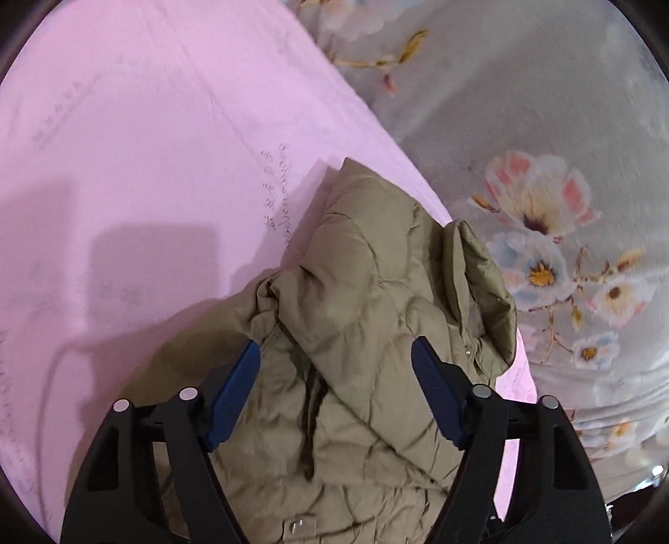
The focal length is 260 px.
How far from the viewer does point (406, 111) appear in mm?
335

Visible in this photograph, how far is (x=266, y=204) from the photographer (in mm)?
200

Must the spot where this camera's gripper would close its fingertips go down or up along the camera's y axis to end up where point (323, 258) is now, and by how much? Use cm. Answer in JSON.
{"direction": "up", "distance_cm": 4.4}

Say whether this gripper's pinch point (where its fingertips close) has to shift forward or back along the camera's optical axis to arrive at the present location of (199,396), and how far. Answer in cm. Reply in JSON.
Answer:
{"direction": "back", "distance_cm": 6.4}

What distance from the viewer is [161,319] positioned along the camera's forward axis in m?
0.122

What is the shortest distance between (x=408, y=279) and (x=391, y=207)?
2.83 inches

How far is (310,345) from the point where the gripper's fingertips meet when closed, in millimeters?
24

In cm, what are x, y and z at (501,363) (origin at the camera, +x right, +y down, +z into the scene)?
(26.8, 14.5, 33.2)

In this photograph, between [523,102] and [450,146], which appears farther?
[450,146]

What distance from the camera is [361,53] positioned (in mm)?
295

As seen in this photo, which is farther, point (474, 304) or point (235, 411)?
point (474, 304)

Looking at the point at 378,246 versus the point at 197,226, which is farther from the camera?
the point at 378,246

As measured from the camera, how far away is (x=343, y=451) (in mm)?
142

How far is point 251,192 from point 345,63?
315 mm

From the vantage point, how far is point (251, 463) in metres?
0.103

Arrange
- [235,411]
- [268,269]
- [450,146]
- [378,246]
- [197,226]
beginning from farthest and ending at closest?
[450,146] → [378,246] → [268,269] → [197,226] → [235,411]

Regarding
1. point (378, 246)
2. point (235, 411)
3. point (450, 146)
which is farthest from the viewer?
point (450, 146)

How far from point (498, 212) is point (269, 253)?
0.393m

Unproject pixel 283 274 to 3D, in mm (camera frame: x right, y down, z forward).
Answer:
(-31, 1, 154)

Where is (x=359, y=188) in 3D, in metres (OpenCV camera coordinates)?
(0.023, -0.076, 0.223)

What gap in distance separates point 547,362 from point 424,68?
74.5 cm

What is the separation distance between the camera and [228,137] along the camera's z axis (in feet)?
0.610

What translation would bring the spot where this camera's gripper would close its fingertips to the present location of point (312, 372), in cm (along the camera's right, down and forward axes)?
(-1.3, 2.6, 1.9)

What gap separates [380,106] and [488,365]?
0.431 m

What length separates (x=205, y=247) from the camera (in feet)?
0.510

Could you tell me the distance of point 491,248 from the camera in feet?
1.416

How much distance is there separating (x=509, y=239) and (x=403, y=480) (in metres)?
0.425
